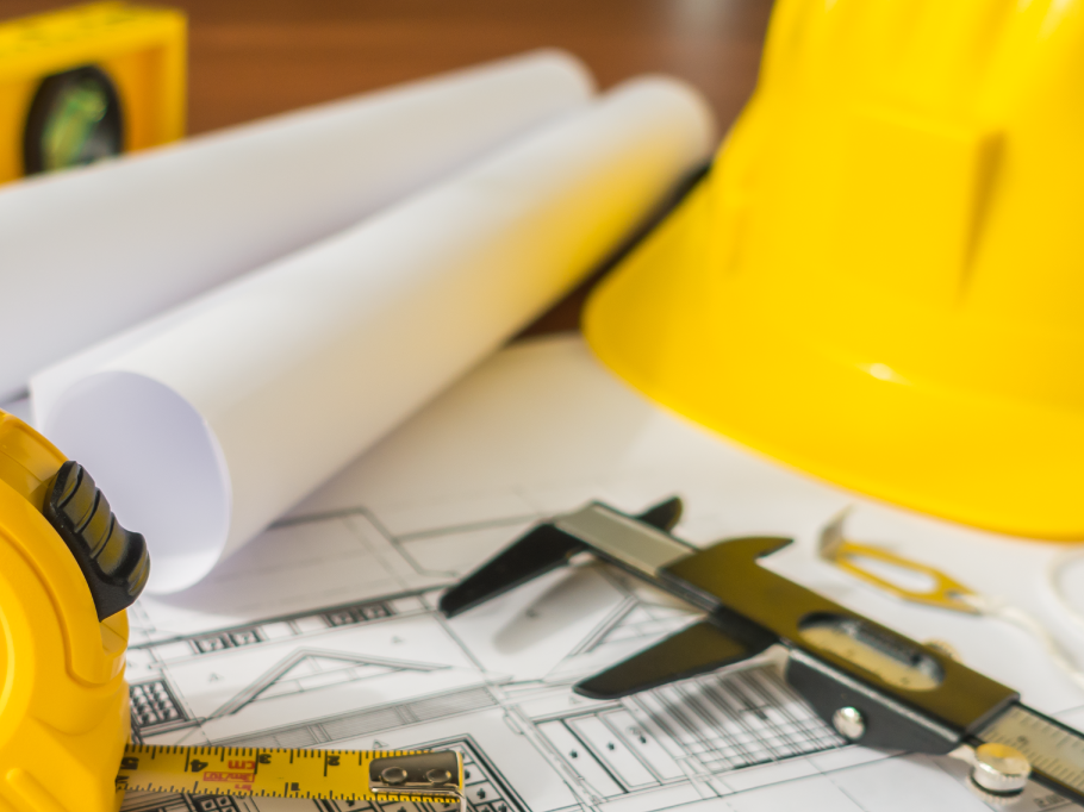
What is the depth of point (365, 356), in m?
0.429
